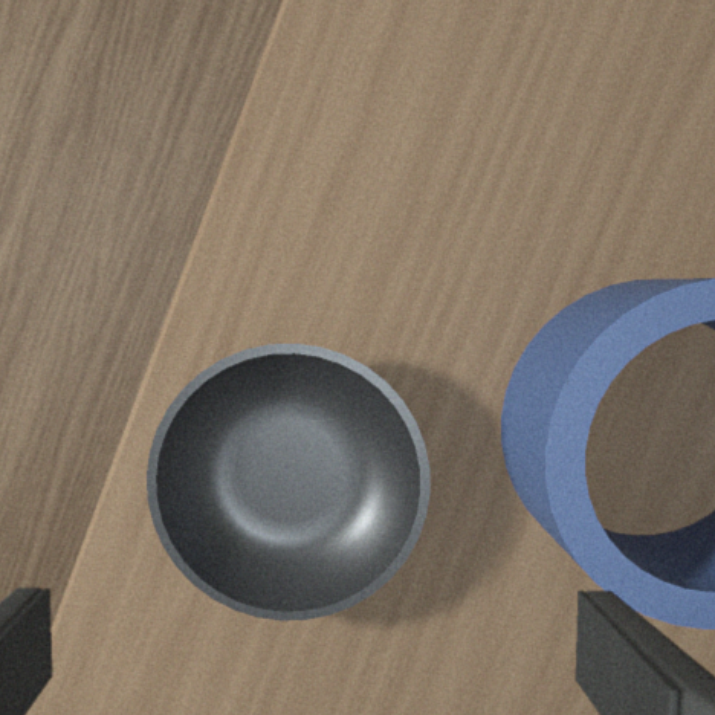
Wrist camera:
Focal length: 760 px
Operator: Left/right offset of the bowl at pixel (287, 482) with respect to the end effector?
Robot: Left by 0.8 cm.
Operator: Left or right of the claw is the spot at pixel (439, 381)?
A) left
B) right
Robot: B)
Operator: Is the pointing axis of your fingers within 5 cm of the roll of tape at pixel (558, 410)?
A) Yes
B) No
Robot: B)
Operator: How much left-right adjustment before the fingers are lined up with the spot at pixel (573, 405)?
A) right by 7.1 cm
B) left by 7.1 cm
Robot: A)
Operator: left/right + up/down from the gripper's centerline to the spot at pixel (662, 408)
A) right by 11.7 cm, up by 1.9 cm
B) left by 11.7 cm, up by 1.9 cm
Robot: A)
Operator: Along the approach vector, what's the offset from the TCP to the roll of tape?
A) 13.6 cm
B) 8.4 cm
Robot: B)
Operator: End effector frame, image vertical: up or down toward the spot at pixel (439, 381)?
A) up
B) down
Robot: A)
Operator: If I want the jaws centered on the spot at pixel (573, 405) vertically in the wrist view, how far up or down do I go?
A) down by 2.7 cm
B) up by 2.7 cm
Robot: B)
